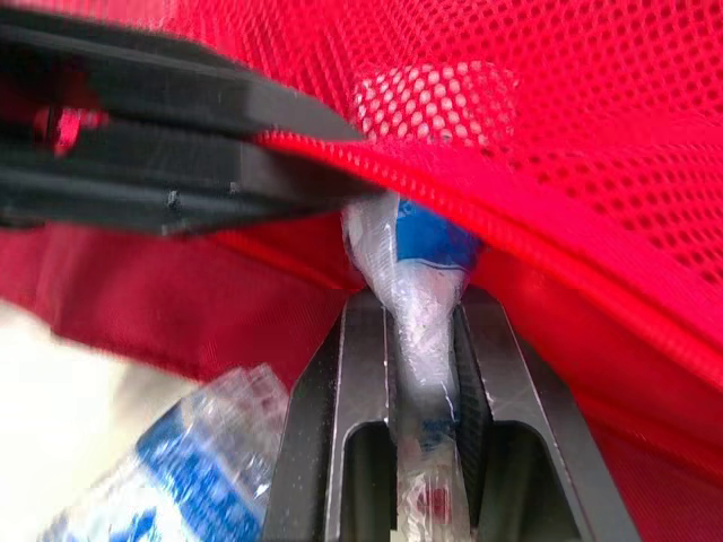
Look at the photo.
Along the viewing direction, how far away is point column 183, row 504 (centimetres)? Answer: 8.6 centimetres
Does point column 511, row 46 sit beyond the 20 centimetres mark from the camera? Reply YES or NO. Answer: NO
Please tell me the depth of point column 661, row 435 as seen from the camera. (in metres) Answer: 0.090 metres
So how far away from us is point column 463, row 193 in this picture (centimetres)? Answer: 6.8 centimetres
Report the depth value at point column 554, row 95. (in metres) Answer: 0.107 metres
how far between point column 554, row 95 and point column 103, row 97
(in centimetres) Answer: 9.7 centimetres
